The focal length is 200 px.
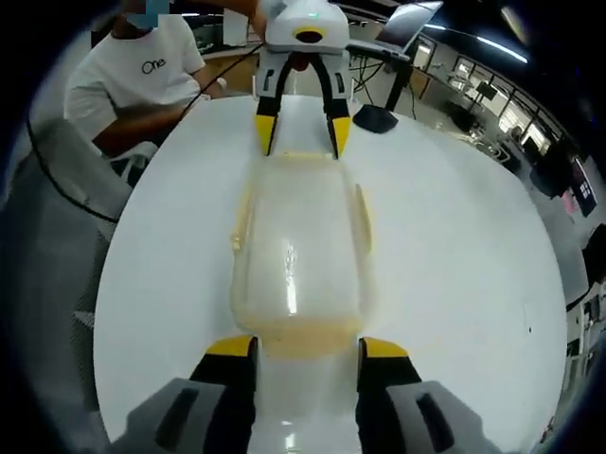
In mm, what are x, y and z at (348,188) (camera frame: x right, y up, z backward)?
(49, 57, -207)

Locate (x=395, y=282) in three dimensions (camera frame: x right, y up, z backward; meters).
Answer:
(0.081, -0.036, -0.161)

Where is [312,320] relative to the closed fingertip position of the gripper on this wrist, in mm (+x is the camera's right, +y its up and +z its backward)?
(-4, -3, -11)

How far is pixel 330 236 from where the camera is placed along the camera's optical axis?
0.175 m

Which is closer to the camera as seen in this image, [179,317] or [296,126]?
[179,317]

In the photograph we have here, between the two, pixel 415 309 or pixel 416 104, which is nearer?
pixel 415 309

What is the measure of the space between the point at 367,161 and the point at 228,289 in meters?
0.223

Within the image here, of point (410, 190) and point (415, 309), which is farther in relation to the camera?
point (410, 190)

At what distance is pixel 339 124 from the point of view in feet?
0.606

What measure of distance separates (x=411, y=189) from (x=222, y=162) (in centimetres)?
23.6

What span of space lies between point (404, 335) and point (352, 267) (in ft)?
0.250

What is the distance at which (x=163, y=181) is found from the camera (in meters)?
0.190

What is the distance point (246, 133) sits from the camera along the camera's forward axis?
0.797ft

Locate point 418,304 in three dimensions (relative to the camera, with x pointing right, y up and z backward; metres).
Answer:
(0.103, -0.057, -0.152)

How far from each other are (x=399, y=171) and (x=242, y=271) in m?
0.231

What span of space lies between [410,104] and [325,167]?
12.233 ft

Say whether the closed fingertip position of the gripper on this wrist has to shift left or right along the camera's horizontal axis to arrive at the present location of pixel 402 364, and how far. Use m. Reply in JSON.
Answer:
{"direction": "right", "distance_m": 0.034}

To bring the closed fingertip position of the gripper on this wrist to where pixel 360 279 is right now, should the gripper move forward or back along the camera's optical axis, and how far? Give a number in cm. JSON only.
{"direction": "forward", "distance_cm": 3.1}

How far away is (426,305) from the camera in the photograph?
153mm

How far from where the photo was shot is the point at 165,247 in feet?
0.500

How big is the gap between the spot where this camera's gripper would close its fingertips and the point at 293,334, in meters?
0.022

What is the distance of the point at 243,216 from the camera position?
0.546 feet

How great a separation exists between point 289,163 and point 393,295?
0.177 metres

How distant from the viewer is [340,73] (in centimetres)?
15.1

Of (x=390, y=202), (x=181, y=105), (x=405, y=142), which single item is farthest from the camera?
(x=181, y=105)

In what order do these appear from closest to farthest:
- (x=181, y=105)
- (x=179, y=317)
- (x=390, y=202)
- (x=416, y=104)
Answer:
(x=179, y=317), (x=390, y=202), (x=181, y=105), (x=416, y=104)

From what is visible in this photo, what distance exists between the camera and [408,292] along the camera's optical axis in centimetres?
15.7
